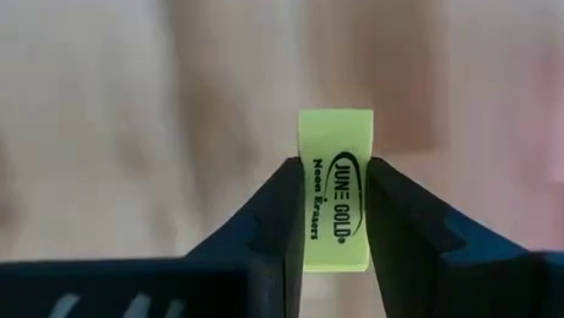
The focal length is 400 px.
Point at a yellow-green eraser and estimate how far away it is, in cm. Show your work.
Location: (335, 130)
Endpoints: (335, 109), (335, 270)
Span in the image = 270 − 109 = 161 px
Real span ≈ 4.3 cm
Distance = focal length × real span ÷ span in the image = 400 × 4.3 ÷ 161 = 10.7 cm
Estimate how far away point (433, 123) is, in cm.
13.8
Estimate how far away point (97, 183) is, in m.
0.13
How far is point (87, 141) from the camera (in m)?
0.13
